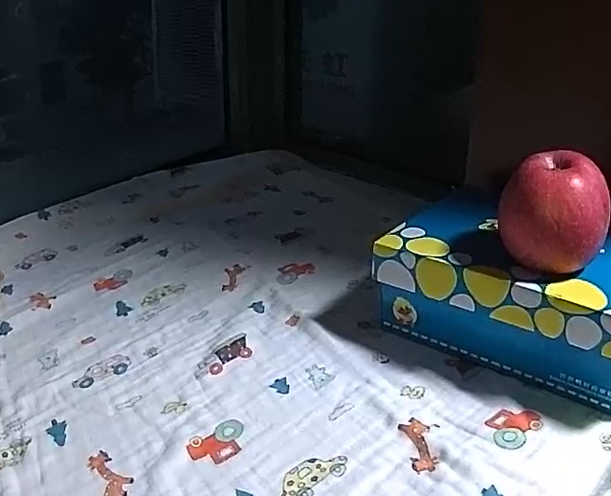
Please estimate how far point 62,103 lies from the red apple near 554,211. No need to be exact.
65 cm.

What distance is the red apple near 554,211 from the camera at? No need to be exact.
36 cm.

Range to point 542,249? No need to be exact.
37 cm.

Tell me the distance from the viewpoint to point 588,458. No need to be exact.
33 cm.

